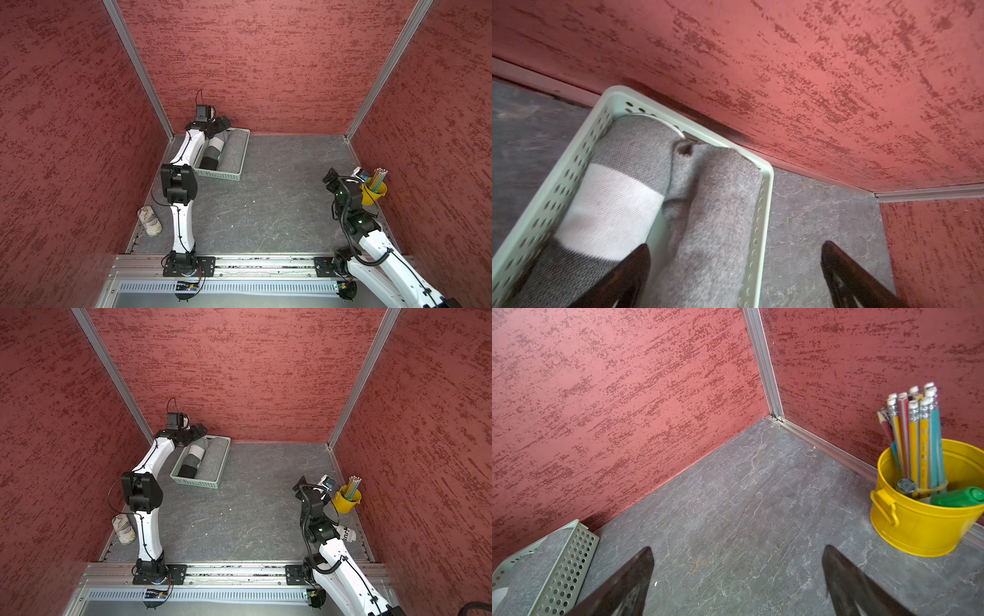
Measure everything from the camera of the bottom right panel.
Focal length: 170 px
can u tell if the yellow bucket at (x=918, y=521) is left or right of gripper right
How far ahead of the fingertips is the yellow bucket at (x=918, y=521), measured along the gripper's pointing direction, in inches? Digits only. 3.1
